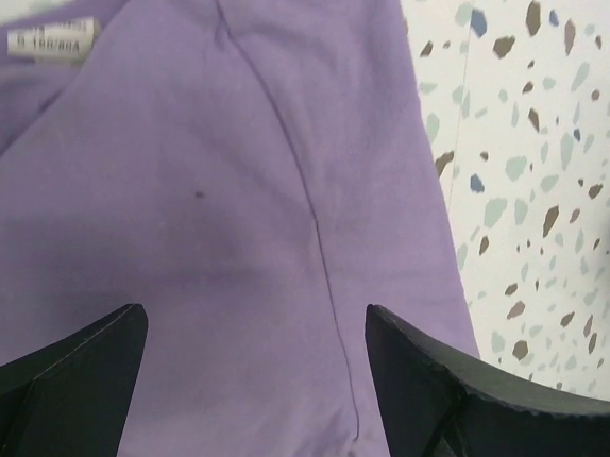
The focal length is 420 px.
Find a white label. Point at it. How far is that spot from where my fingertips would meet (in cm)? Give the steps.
Where the fingertips would meet: pixel (253, 313), depth ≈ 14.8 cm
White label: pixel (65, 41), depth ≈ 14.3 cm
Forward = object depth - fingertip depth = 14.3 - 14.8 = -0.5 cm
Right of the fingertips ≈ -6.5 cm
Down from the fingertips ≈ -9.5 cm
Straight-line distance = √(forward² + right² + down²) = √((-0.5)² + (-6.5)² + (-9.5)²) = 11.5 cm
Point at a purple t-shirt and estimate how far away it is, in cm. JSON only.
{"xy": [225, 174], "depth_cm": 18.0}
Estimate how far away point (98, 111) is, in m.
0.15
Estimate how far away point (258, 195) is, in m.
0.19
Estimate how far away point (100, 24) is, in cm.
14.6
